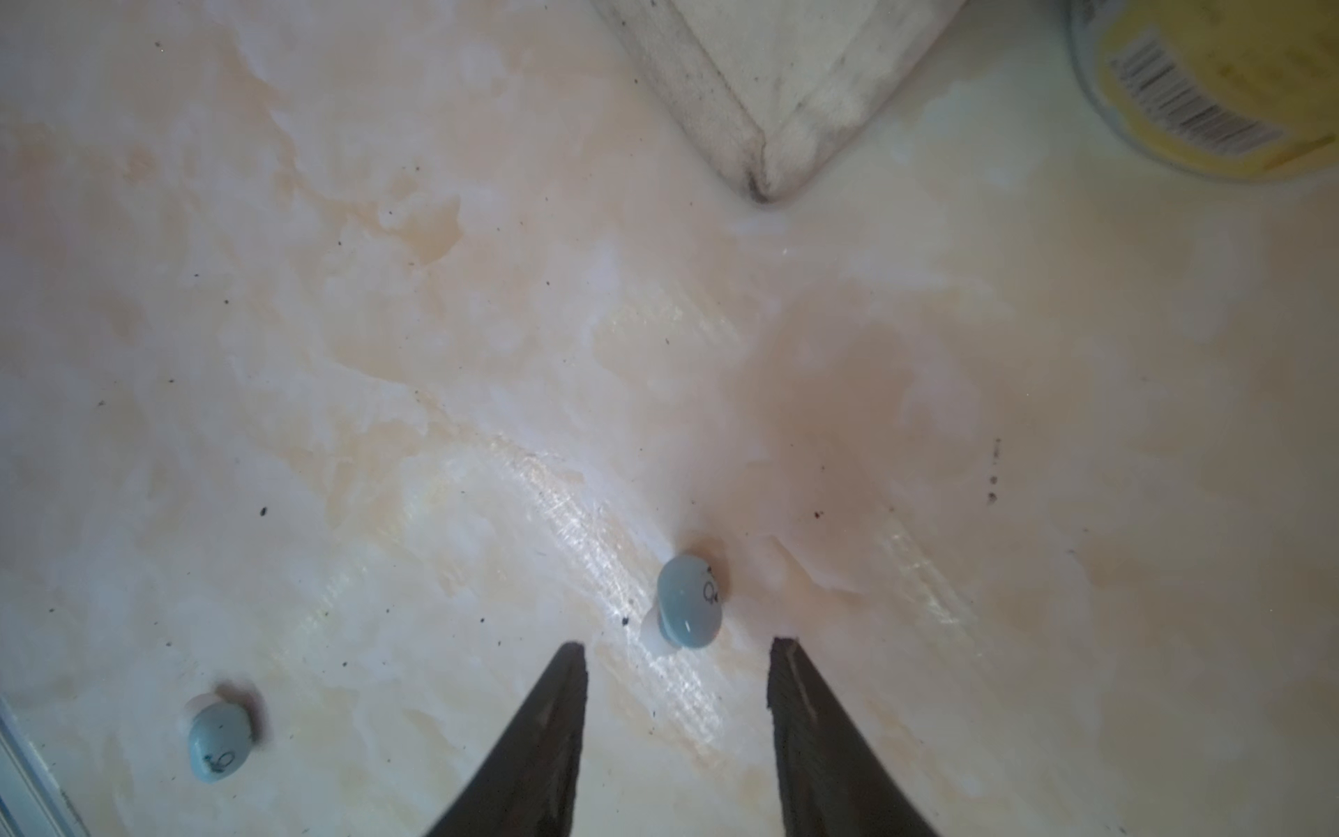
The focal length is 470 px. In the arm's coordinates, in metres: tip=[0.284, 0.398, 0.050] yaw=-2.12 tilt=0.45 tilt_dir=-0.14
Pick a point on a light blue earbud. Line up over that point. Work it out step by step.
Light blue earbud: pixel (685, 588)
Going straight down, the gripper lands at: (691, 620)
Gap right in the picture ≈ -0.002 m
Gap up in the picture ≈ 0.007 m
Picture right, in the arm's axes = (cos(yaw), sin(yaw)) = (cos(-2.12), sin(-2.12)) = (-0.522, -0.853)
Picture up, in the arm's axes = (-sin(yaw), cos(yaw)) = (0.853, -0.522)
Move = gap right * picture right + gap up * picture up = -0.002 * (-0.522, -0.853) + 0.007 * (0.853, -0.522) = (0.007, -0.002) m
New position = tip + move = (0.284, 0.398) + (0.007, -0.002) = (0.291, 0.396) m
Length of the move = sqrt(0.007^2 + (-0.002)^2) = 0.007 m
Lined up before moving (within 0.02 m)? 0.007 < 0.02, so yes
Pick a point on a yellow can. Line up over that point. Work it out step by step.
Yellow can: pixel (1211, 79)
Going straight down, the gripper lands at: (691, 620)
Gap right in the picture ≈ 0.091 m
Gap up in the picture ≈ 0.104 m
Picture right, in the arm's axes = (cos(yaw), sin(yaw)) = (cos(-2.12), sin(-2.12)) = (-0.522, -0.853)
Picture up, in the arm's axes = (-sin(yaw), cos(yaw)) = (0.853, -0.522)
Move = gap right * picture right + gap up * picture up = 0.091 * (-0.522, -0.853) + 0.104 * (0.853, -0.522) = (0.041, -0.132) m
New position = tip + move = (0.284, 0.398) + (0.041, -0.132) = (0.325, 0.266) m
Length of the move = sqrt(0.041^2 + (-0.132)^2) = 0.138 m
Lined up before moving (within 0.02 m)? 0.138 >= 0.02, so no
